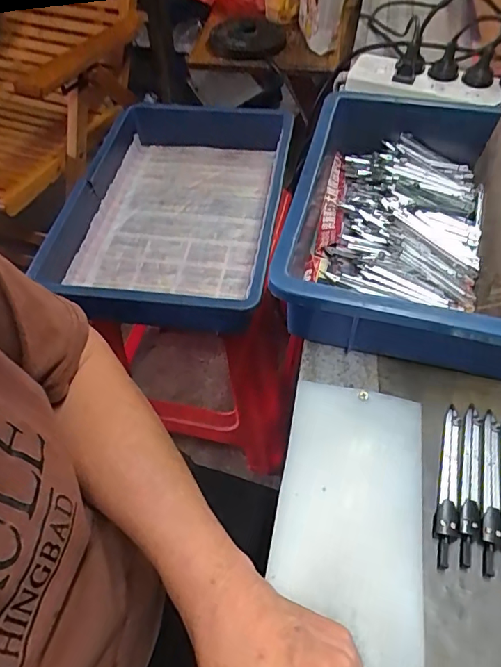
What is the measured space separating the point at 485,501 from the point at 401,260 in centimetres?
20.5

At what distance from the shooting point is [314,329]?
379mm

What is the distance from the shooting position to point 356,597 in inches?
11.31

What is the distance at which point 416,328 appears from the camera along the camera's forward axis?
33.3cm

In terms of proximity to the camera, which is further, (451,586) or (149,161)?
(149,161)

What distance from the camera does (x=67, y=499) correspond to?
25.5 centimetres

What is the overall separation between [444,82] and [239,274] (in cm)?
32.7

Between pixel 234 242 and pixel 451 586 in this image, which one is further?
pixel 234 242

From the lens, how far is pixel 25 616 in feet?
0.747

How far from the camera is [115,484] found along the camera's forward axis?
0.292 m

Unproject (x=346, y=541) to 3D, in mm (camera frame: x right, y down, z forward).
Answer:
(61, 131, 307)

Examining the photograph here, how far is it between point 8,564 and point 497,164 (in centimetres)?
47.2

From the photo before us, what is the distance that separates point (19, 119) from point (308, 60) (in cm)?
66.3

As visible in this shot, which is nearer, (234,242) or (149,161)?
(234,242)

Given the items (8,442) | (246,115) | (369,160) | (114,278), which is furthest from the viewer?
(246,115)

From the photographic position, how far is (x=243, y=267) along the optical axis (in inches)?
26.10

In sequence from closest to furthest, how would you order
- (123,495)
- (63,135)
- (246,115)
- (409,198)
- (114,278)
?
(123,495) → (409,198) → (114,278) → (246,115) → (63,135)

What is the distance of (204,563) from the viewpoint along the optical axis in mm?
262

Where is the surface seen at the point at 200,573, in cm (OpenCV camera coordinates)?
(-2.6, 12.8, 25.8)

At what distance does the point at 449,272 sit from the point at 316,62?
565 millimetres

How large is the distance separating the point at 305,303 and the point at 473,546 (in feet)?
0.622

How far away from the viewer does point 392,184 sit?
457 millimetres

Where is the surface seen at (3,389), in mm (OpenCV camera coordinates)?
(-122, 28, 240)
